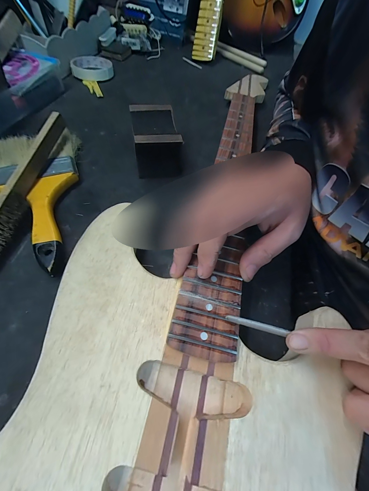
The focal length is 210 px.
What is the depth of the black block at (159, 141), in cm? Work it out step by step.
Endpoints: (153, 104), (163, 178)
Physical span ≈ 11.1 cm
Span in the image = √((163 − 153)² + (178 − 104)²) = 75 px
Distance from the camera = focal length × physical span ÷ span in the image = 210 × 11.1 ÷ 75 = 31.1 cm
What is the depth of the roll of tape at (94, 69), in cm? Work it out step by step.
Endpoints: (70, 68), (113, 68)
Physical span ≈ 9.3 cm
Span in the image = 113 − 70 = 43 px
Distance from the camera = focal length × physical span ÷ span in the image = 210 × 9.3 ÷ 43 = 45.4 cm
